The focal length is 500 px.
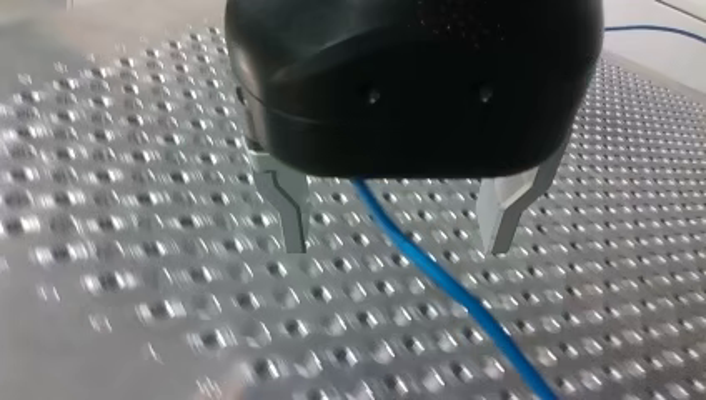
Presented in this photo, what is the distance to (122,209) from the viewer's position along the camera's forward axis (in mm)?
194

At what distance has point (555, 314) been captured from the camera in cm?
22.9

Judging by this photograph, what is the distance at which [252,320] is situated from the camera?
0.174 m

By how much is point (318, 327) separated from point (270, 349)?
0.066ft

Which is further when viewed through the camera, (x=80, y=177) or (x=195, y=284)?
(x=80, y=177)

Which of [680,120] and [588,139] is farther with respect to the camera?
[680,120]

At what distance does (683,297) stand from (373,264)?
178 millimetres

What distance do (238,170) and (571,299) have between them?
0.549 ft

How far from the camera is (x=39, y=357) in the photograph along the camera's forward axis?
0.142 meters

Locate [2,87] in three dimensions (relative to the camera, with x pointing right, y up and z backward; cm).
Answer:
(-15.9, 5.7, -22.5)

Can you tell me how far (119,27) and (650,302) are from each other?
1.085 ft

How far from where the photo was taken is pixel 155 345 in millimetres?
156

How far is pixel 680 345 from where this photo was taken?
0.240 meters

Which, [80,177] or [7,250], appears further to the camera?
[80,177]

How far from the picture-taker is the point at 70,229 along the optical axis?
7.05 inches

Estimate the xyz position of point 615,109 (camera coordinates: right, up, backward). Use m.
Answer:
(0.241, 0.100, -0.478)

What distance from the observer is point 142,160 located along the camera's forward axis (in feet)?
0.715

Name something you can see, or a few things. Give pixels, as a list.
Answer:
- blue cable (433, 270)
